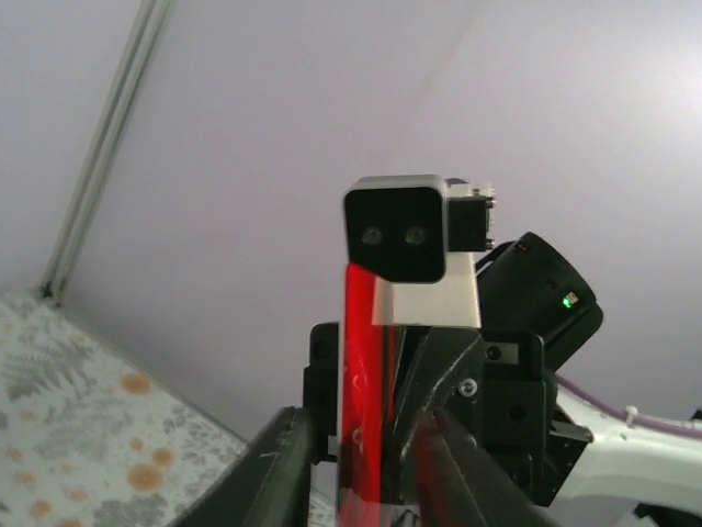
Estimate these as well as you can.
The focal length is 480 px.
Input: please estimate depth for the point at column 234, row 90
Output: Around 71.8 cm
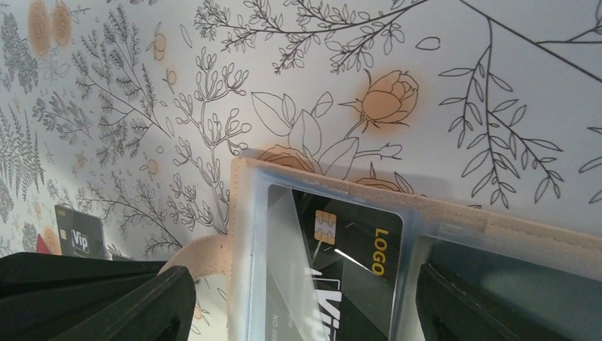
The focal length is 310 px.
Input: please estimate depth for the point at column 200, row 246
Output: Around 14.2 cm
